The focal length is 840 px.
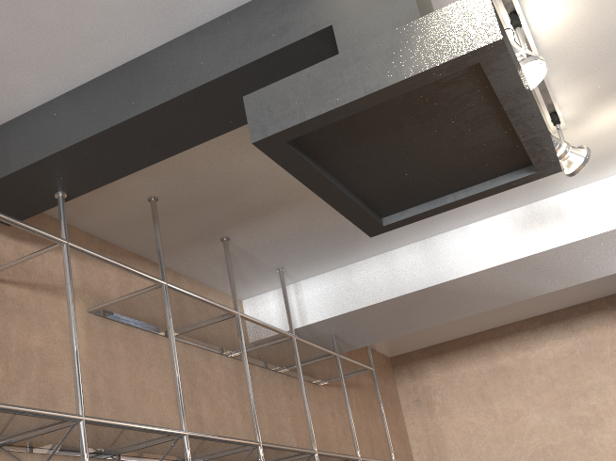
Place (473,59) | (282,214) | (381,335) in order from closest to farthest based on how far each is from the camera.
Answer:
(473,59) < (282,214) < (381,335)

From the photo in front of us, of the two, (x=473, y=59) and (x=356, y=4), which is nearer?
(x=473, y=59)

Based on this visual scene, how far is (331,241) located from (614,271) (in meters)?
1.58

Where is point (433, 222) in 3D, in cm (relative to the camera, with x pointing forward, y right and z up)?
(403, 60, 4)

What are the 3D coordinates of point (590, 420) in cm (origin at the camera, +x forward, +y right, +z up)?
(600, 200, -135)

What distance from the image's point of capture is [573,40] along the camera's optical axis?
2.81 m

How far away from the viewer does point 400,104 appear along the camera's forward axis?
188cm

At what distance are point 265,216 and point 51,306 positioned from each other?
3.32ft

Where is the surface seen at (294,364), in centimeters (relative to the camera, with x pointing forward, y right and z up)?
(463, -8, -75)

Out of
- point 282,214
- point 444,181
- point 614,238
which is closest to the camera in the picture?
point 444,181

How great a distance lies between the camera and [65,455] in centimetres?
282

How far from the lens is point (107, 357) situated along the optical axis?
3245mm

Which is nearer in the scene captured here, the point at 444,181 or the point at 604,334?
the point at 444,181

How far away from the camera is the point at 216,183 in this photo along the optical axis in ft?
10.6

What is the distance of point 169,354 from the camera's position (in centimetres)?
367

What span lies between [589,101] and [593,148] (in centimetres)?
44

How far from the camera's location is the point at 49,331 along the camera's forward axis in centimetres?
297

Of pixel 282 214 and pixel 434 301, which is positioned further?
pixel 434 301

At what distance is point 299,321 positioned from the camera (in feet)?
14.3

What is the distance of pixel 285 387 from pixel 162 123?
259 cm

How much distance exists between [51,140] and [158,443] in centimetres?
115

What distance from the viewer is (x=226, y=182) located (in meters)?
3.24

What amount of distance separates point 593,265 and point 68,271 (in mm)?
2803
